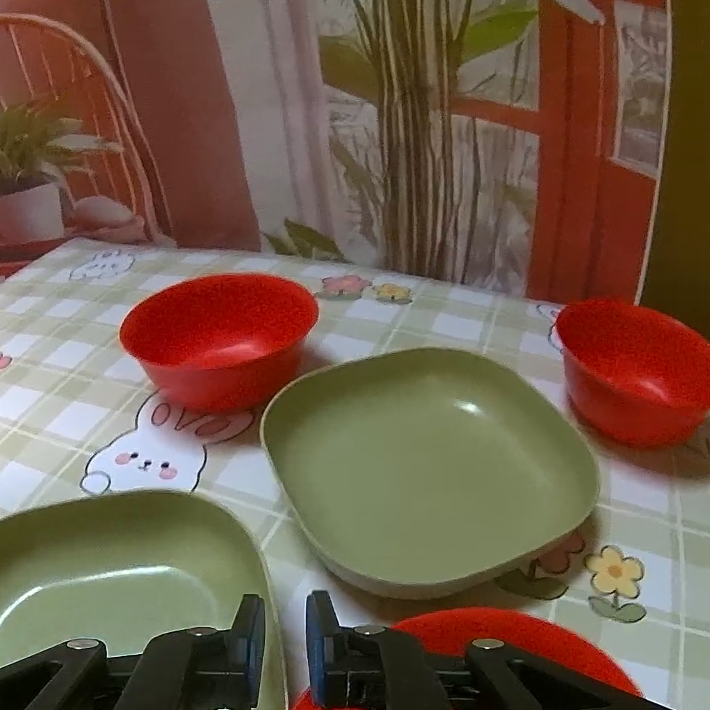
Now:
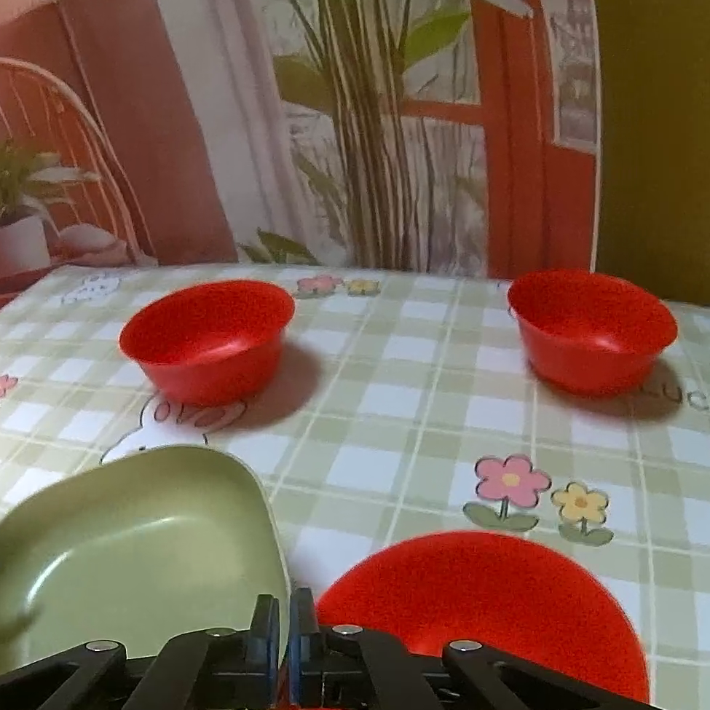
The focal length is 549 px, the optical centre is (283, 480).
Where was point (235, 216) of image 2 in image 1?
[262, 202]
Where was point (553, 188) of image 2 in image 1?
[607, 209]
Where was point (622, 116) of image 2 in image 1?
[688, 142]
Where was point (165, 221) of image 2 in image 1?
[187, 201]
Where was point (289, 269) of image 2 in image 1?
[314, 266]
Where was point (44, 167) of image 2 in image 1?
[65, 133]
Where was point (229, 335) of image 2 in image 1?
[242, 336]
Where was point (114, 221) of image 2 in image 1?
[134, 195]
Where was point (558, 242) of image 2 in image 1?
[604, 268]
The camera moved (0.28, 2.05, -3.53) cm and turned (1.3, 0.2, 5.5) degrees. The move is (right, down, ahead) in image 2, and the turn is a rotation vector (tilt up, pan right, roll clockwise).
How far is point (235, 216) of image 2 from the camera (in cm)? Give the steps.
Same point in image 1: (262, 202)
Lens distortion: too large to triangulate
Depth by eye ≈ 55.5 cm
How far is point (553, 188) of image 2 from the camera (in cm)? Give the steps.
Same point in image 1: (607, 209)
Lens distortion: too large to triangulate
Depth by eye ≈ 40.1 cm
